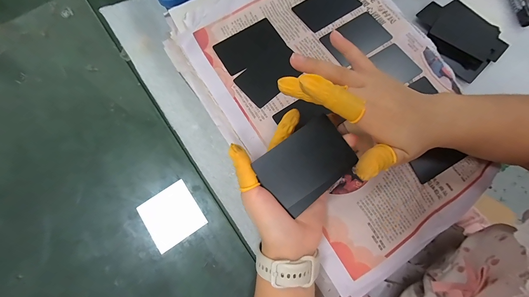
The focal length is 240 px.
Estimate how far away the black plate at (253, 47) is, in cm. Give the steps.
Opposite edges: (222, 62), (278, 33)
Physical size ~ 8.4 cm
Size in pixels = sqrt((278 - 222)**2 + (62 - 33)**2) = 63 px
Depth = focal length * physical size / size in pixels = 240 * 8.4 / 63 = 32.0 cm
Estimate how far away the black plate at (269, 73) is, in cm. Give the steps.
Opposite edges: (246, 95), (292, 52)
Physical size ~ 8.2 cm
Size in pixels = sqrt((292 - 246)**2 + (95 - 52)**2) = 63 px
Depth = focal length * physical size / size in pixels = 240 * 8.2 / 63 = 31.2 cm
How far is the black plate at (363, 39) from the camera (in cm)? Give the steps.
Opposite edges: (331, 53), (380, 24)
Physical size ~ 7.6 cm
Size in pixels = sqrt((380 - 331)**2 + (53 - 24)**2) = 57 px
Depth = focal length * physical size / size in pixels = 240 * 7.6 / 57 = 32.0 cm
